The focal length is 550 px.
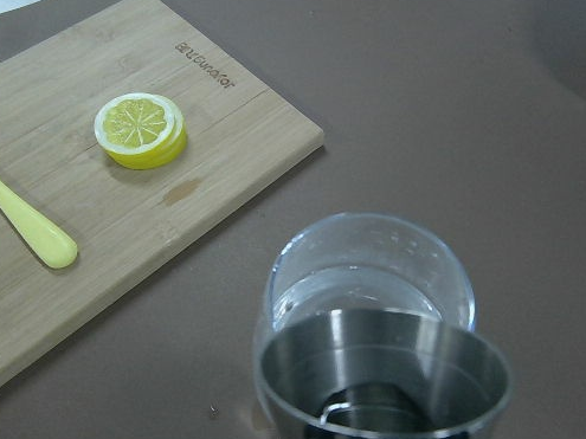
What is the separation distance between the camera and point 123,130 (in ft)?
1.33

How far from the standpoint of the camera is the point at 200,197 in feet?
1.31

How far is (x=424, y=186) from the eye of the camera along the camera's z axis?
420mm

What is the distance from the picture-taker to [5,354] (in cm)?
34.2

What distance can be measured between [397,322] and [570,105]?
378mm

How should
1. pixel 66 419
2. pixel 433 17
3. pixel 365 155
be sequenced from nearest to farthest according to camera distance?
pixel 66 419
pixel 365 155
pixel 433 17

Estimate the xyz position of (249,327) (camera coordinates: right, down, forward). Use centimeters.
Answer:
(-2.9, 7.1, 36.3)

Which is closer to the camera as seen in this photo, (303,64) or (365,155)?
(365,155)

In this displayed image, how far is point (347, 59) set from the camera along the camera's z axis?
0.49 metres

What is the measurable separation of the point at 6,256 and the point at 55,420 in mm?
114

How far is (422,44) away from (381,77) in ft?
0.19

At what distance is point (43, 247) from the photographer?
37.1cm

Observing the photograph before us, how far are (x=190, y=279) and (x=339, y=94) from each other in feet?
0.68

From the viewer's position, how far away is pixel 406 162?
43.1cm

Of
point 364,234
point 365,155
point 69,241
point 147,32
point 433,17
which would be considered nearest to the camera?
point 364,234

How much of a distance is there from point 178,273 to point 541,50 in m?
0.38

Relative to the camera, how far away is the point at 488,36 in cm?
50.8

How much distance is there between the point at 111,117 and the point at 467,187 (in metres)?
0.27

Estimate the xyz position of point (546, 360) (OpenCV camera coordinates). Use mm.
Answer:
(163, 91, 347)

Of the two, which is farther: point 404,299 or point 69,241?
point 69,241

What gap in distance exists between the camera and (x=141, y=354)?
355mm

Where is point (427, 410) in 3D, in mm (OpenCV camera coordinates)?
(42, 59, 167)

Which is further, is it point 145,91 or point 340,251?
point 145,91
